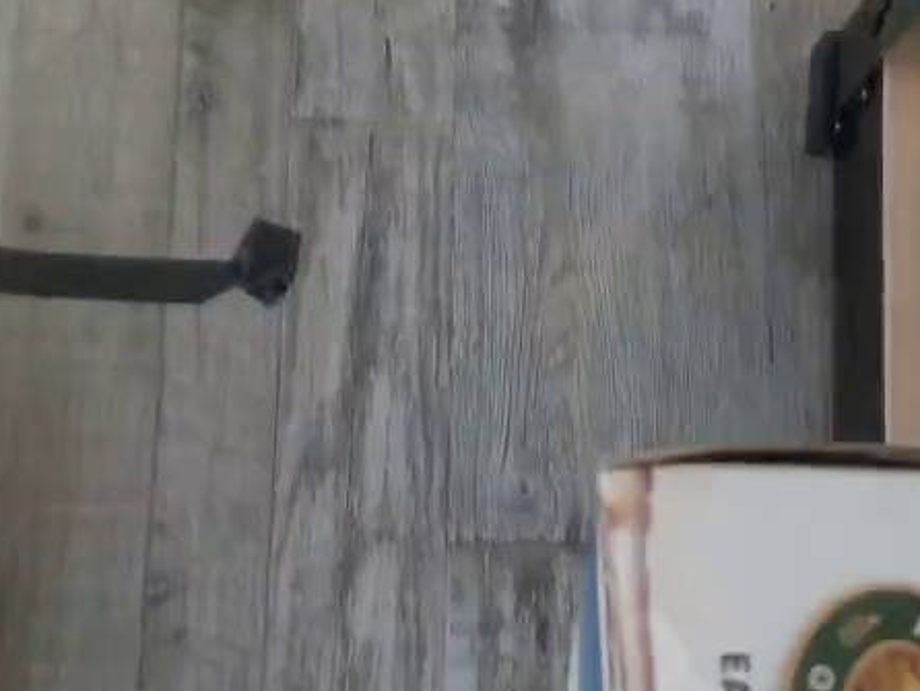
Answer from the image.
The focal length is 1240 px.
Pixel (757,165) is 0.0 centimeters above the floor.
